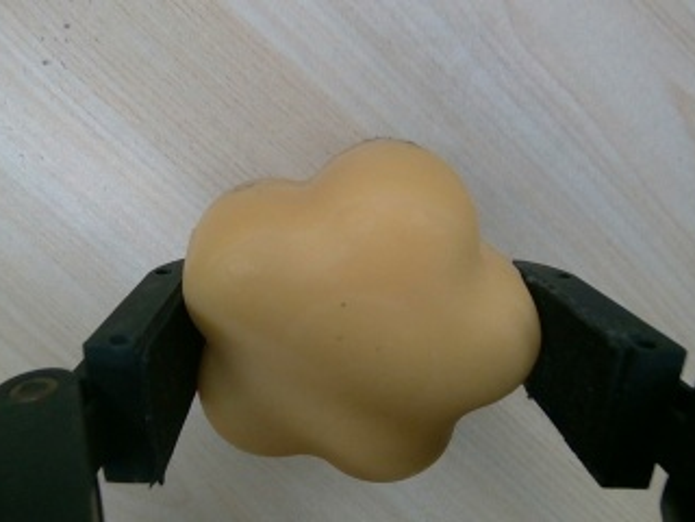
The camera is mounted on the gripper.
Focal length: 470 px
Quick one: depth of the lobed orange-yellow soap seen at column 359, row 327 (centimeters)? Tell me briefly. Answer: The lobed orange-yellow soap seen at column 359, row 327 sits about 7.2 centimeters away.
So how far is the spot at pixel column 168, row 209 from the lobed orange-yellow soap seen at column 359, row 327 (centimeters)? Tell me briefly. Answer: roughly 9.2 centimeters
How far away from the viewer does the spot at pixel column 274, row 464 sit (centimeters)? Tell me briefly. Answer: Close to 15.6 centimeters.
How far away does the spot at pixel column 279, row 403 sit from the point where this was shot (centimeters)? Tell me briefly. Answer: 8.0 centimeters, roughly.
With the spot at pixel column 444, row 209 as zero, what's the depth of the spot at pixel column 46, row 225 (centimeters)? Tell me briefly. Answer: Something like 6.7 centimeters.
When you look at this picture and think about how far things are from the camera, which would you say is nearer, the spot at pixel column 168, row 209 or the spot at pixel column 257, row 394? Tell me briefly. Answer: The spot at pixel column 257, row 394 sits closer.
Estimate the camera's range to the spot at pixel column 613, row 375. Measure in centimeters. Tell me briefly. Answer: I'd estimate 7.1 centimeters.
